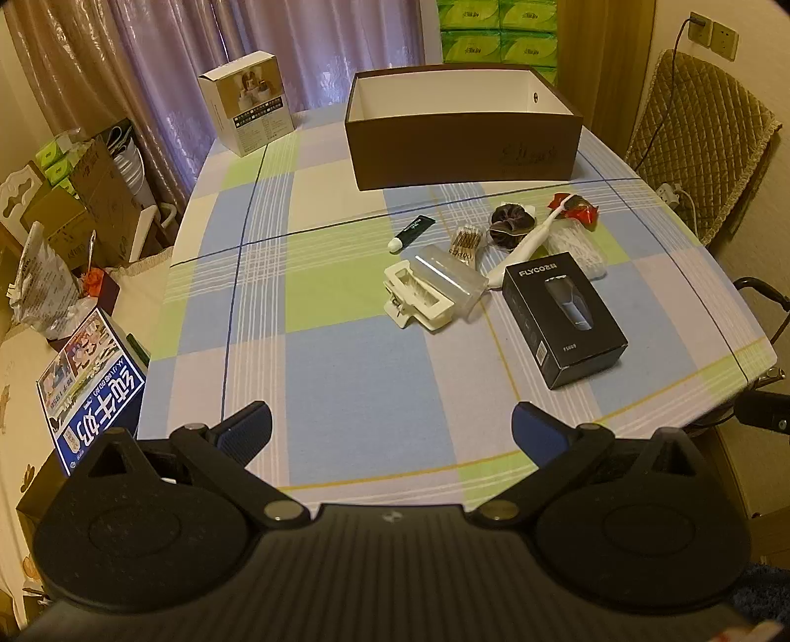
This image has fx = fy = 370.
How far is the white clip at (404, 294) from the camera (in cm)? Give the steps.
Real size ≈ 8.3 cm
Edges: (385, 276), (440, 327)
Size in pixels = √((440 - 385)² + (327 - 276)²) = 75 px
Depth = focal length · real size / size in pixels = 370 · 8.3 / 75 = 40.9 cm
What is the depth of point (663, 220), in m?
0.470
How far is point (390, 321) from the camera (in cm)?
40.4
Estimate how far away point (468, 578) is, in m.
0.044
